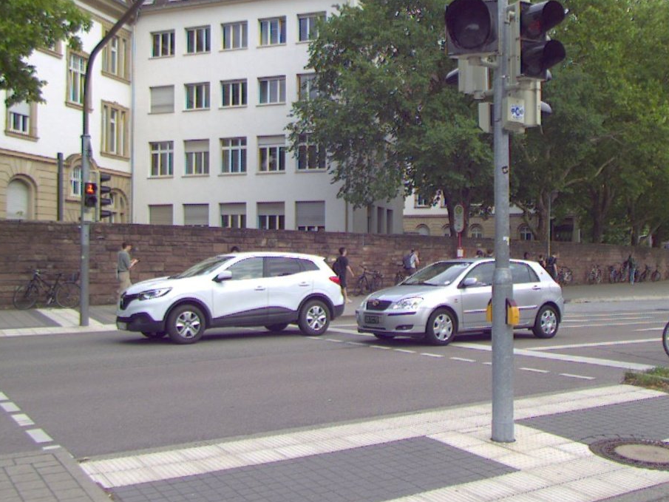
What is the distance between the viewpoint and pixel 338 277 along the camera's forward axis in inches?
571

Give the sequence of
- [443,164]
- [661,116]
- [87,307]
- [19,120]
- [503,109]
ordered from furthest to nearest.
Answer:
[19,120] > [661,116] > [443,164] > [87,307] > [503,109]

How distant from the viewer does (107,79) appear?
40928 millimetres

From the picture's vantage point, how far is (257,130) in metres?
39.7

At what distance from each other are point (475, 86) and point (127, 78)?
131 ft

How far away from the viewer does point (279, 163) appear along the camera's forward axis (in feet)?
129

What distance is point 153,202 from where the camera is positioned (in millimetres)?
41988

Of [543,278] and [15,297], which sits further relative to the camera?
[15,297]

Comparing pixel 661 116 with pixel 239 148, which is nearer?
pixel 661 116

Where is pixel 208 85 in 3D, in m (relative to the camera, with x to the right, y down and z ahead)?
(-7.09, -8.91, 40.57)

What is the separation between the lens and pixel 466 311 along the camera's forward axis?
41.0 feet

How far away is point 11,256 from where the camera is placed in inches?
747

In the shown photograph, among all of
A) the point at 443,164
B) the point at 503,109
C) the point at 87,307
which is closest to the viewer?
the point at 503,109

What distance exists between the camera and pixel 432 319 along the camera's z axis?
40.2ft

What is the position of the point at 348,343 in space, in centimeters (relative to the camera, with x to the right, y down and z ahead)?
(22, 141, 1158)

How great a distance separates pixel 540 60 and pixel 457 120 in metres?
21.0

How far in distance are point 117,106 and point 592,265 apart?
28.4 m

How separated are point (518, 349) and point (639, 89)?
25.1 metres

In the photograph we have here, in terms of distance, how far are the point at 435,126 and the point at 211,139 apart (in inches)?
684

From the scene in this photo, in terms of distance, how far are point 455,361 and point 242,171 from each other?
3168cm

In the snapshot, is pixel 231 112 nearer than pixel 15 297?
No

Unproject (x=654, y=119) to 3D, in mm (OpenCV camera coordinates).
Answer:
(13136, -5205, 29876)

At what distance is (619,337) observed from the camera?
12.4 m
